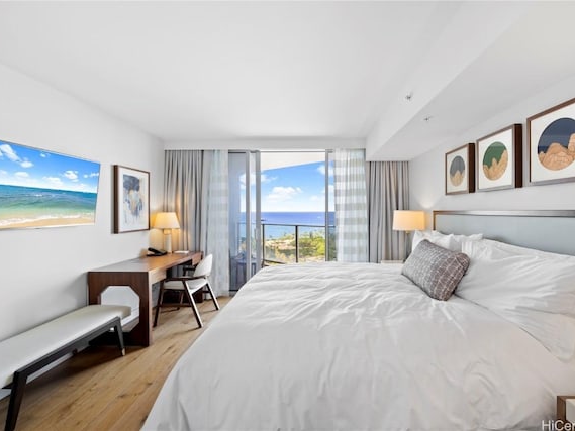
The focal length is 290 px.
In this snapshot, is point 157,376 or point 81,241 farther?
point 81,241

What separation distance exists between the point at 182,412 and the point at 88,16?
2.15m

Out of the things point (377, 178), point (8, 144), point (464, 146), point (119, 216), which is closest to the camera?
point (8, 144)

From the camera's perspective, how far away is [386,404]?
44.8 inches

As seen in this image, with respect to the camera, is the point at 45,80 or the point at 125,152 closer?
the point at 45,80

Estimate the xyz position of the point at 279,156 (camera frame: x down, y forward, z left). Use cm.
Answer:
(-146, 713, 18)

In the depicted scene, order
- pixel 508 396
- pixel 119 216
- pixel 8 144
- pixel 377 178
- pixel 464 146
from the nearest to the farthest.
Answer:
pixel 508 396
pixel 8 144
pixel 464 146
pixel 119 216
pixel 377 178

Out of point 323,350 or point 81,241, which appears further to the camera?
point 81,241

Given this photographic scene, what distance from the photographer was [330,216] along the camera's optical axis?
4.59 m

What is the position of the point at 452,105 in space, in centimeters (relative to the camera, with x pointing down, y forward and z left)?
(-80, 202, -120)

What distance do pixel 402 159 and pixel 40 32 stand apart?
4089 mm

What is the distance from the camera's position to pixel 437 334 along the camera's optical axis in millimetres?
1311

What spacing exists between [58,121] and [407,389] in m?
3.38

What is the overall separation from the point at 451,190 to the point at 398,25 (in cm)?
195

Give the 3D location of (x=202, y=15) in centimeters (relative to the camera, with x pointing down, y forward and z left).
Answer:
(-114, 166, 48)

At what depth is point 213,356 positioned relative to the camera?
131 cm

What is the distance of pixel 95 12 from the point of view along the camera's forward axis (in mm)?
1669

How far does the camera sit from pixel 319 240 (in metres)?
6.66

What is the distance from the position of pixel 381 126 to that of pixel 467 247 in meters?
1.80

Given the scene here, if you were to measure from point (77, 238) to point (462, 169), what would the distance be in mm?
3852

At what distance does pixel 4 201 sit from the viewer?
7.26 ft

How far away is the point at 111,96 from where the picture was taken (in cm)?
285

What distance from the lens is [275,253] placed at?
22.8 ft
